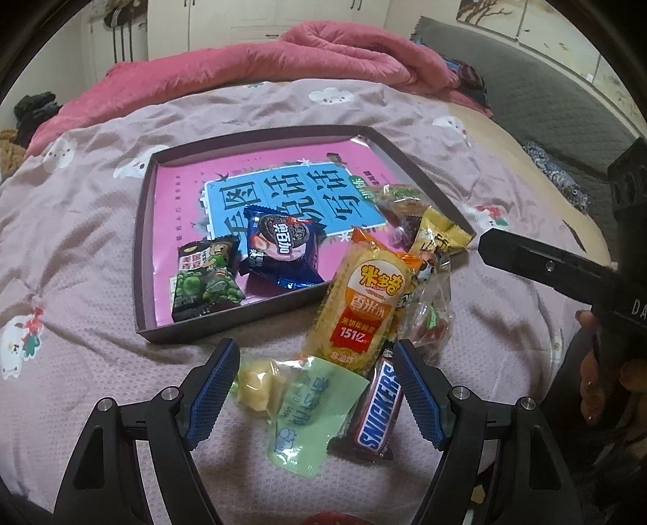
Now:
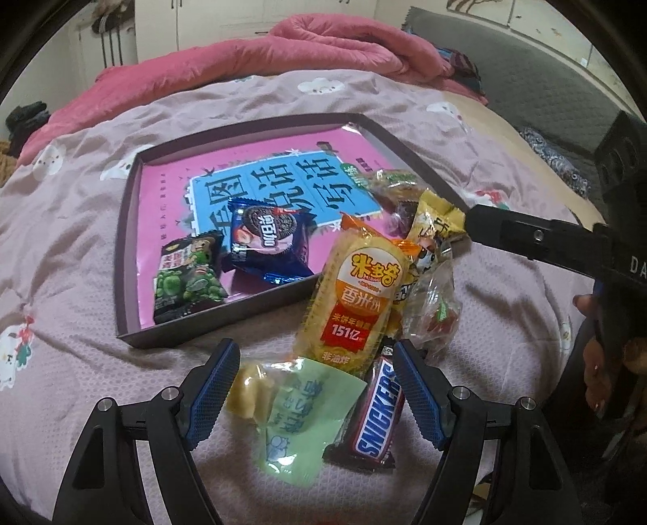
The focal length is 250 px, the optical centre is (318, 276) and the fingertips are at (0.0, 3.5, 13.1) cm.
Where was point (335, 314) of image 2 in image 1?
[344, 318]
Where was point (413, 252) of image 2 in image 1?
[415, 264]
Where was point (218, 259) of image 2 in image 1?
[234, 263]
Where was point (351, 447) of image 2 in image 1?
[353, 440]
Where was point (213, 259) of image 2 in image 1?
[230, 262]
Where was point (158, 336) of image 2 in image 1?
[176, 333]
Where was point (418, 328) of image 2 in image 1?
[410, 335]
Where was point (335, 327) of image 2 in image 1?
[343, 329]
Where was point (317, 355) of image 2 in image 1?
[326, 355]
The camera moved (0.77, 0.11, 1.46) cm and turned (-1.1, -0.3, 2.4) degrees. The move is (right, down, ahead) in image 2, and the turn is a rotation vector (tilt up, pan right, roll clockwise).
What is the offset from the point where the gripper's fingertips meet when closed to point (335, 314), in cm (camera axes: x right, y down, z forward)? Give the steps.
In image 1: (344, 318)
Lens distortion: small
Without the rotation = (344, 318) rotated by (1.1, 0.3, -2.4) degrees = (347, 312)
Disparity in x = 347 - 335 = 12 px
Pixels from centre = 347 - 318 = 29 px
Depth = (focal length * move right - pixels from centre * move ahead) / disparity = (250 * 0.77 - 29 * 1.46) / 12 = (192.5 - 42.34) / 12 = 150.16 / 12 = 12.5 cm
Right of the camera = (x - centre x) * depth / focal length = (335 - 318) * 12.5 / 250 = 0.8 cm
Down from the camera = (y - centre y) * depth / focal length = (314 - 276) * 12.5 / 250 = 1.9 cm
Offset = (right, down, depth) - fingertips = (0.8, 1.9, 12.5) - (0.0, 3.5, 13.1) = (0.8, -1.6, -0.6) cm
Between the fingers? maybe
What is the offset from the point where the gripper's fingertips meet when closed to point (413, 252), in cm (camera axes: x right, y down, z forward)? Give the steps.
In image 1: (415, 264)
Lens distortion: small
Without the rotation = (415, 264) rotated by (1.1, 0.3, -2.4) degrees = (416, 255)
Disparity in x = 416 - 413 = 3 px, too small to triangulate
Depth by eye: about 13.5 cm
Right of the camera: about 5.4 cm
Down from the camera: about -1.4 cm
Offset = (right, down, depth) - fingertips = (5.4, -1.4, 13.5) - (0.0, 3.5, 13.1) = (5.4, -4.9, 0.4) cm
Between the fingers? no
